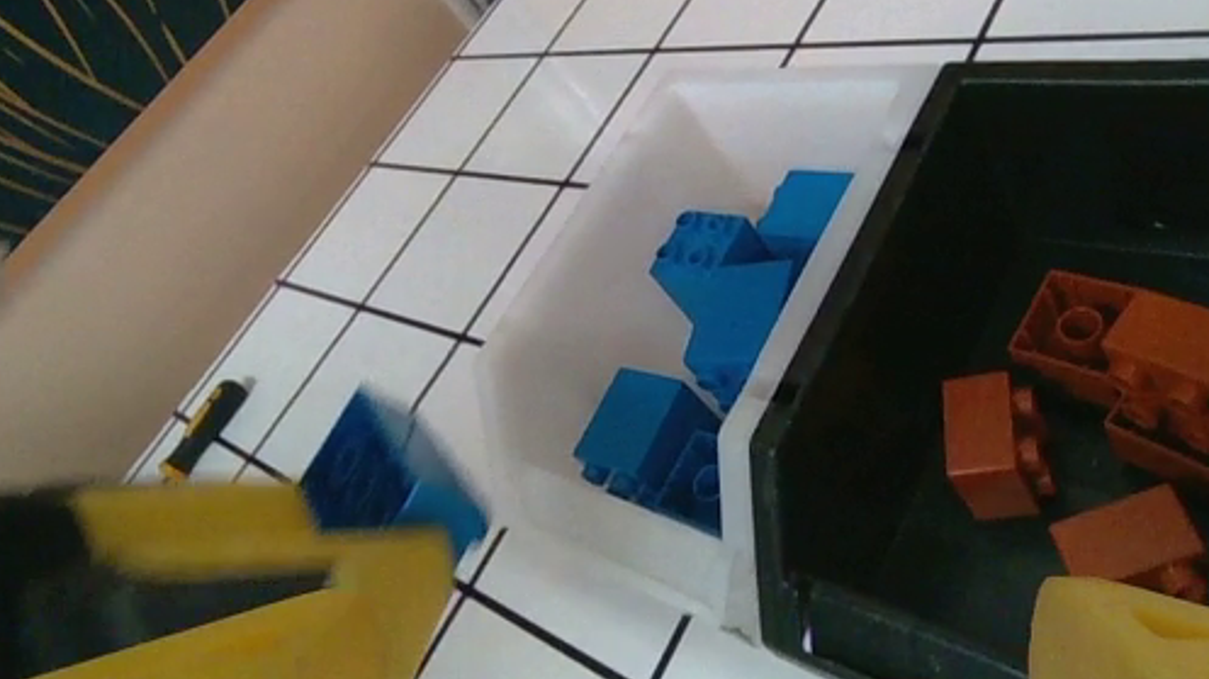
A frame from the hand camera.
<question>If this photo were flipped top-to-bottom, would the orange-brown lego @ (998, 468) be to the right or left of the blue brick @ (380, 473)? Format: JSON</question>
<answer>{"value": "right"}</answer>
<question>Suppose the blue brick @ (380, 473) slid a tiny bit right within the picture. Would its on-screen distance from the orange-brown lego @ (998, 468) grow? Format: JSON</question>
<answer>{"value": "no"}</answer>
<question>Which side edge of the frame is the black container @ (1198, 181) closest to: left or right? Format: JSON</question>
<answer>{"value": "right"}</answer>
